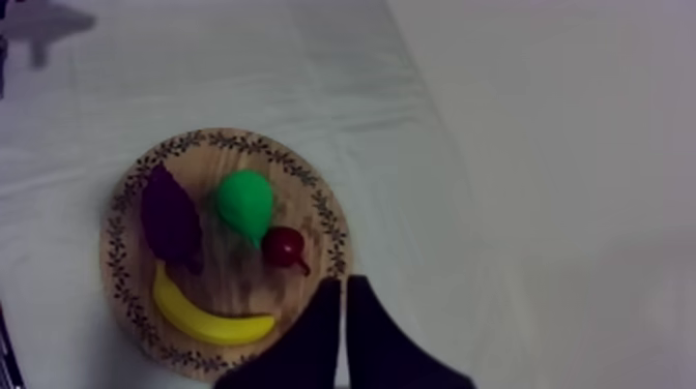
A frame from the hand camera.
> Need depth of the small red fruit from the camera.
444 mm
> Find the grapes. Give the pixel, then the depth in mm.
column 171, row 218, 384 mm
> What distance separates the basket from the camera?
not found
